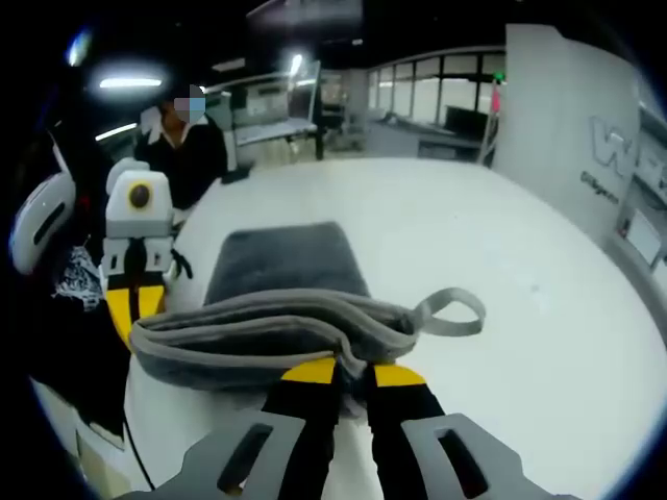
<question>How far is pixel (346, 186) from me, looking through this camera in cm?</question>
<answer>53.8 cm</answer>
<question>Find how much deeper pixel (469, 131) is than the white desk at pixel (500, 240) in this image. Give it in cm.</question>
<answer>227.7 cm</answer>
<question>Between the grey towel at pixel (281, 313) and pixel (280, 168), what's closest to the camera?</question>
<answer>the grey towel at pixel (281, 313)</answer>
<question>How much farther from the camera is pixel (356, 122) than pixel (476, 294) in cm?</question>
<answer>286.0 cm</answer>
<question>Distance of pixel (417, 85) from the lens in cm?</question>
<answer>342.3 cm</answer>
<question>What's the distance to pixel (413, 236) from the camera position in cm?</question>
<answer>37.1 cm</answer>
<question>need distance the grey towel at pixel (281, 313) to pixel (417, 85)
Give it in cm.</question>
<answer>518.4 cm</answer>
